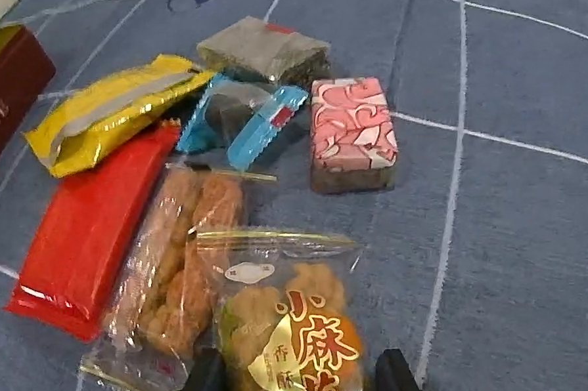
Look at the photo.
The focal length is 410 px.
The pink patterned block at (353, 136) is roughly 3.2 cm across.
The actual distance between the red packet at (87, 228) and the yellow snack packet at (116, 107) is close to 6.2 cm.
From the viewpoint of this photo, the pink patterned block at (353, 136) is 15.0 cm away.
